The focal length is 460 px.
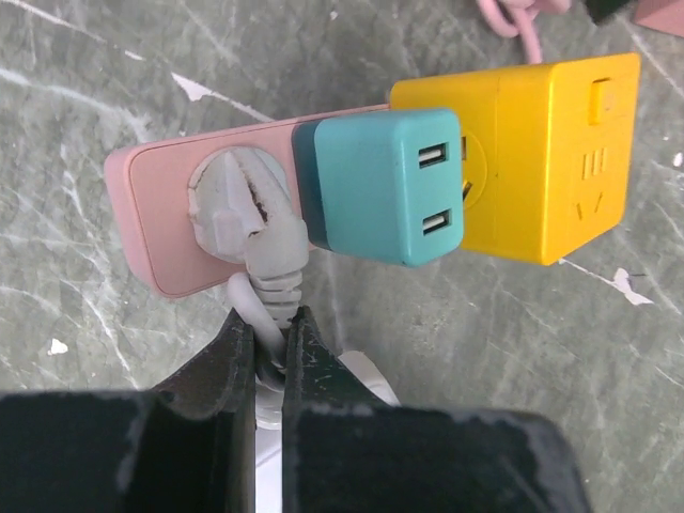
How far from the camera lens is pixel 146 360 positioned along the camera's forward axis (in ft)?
0.906

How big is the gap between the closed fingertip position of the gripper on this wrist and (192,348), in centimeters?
15.5

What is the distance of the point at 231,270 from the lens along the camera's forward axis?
5.40 inches

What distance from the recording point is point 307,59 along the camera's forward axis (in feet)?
0.875

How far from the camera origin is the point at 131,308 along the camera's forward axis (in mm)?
271

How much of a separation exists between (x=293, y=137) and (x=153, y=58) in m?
0.164

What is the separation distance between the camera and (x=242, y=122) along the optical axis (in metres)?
0.266

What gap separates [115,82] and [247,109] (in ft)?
0.253

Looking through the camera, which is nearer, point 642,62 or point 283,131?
point 283,131

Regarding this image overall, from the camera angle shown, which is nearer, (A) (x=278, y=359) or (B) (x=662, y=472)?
(A) (x=278, y=359)

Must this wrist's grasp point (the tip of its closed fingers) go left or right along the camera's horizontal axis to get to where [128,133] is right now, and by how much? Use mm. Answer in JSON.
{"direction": "left", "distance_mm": 105}

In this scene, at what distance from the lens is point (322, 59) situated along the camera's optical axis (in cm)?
26.8

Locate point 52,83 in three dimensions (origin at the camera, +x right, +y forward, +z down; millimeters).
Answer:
(-167, 251, -100)

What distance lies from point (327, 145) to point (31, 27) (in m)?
0.228

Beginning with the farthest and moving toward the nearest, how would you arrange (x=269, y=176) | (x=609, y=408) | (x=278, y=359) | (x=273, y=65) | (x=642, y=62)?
(x=609, y=408) > (x=642, y=62) > (x=273, y=65) > (x=269, y=176) > (x=278, y=359)

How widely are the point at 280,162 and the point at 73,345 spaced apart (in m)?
0.211

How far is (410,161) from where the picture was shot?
0.398ft

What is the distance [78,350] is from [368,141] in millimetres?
241

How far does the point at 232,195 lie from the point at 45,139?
202 millimetres

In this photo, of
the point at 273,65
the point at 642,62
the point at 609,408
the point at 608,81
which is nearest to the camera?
the point at 608,81

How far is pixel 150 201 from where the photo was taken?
11.8cm

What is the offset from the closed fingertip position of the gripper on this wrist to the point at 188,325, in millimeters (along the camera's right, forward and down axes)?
(-75, 129, 24)

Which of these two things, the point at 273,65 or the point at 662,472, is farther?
the point at 662,472

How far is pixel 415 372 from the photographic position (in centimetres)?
29.8

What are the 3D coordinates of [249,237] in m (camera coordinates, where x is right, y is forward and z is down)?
(-0.025, 0.121, -0.005)

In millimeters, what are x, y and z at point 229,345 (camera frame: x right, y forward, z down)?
(-26, 103, 20)

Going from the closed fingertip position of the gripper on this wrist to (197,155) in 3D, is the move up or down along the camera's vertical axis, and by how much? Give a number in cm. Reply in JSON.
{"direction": "up", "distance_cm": 4.7}
